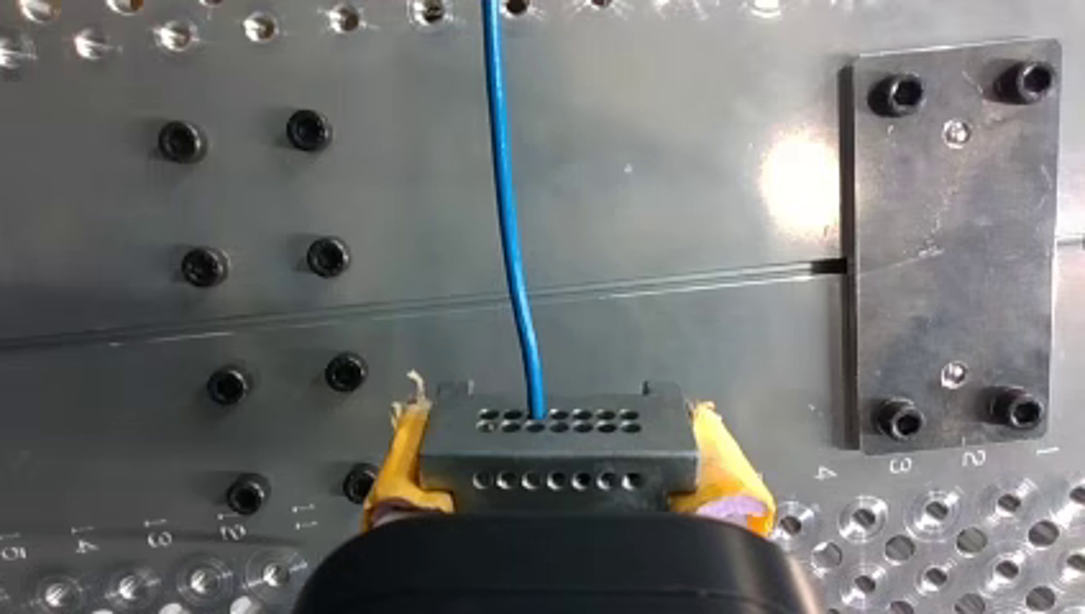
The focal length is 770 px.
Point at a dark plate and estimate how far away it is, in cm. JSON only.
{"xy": [955, 244], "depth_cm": 19.1}
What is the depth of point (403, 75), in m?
0.18
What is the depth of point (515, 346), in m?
0.20
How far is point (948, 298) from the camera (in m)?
0.19
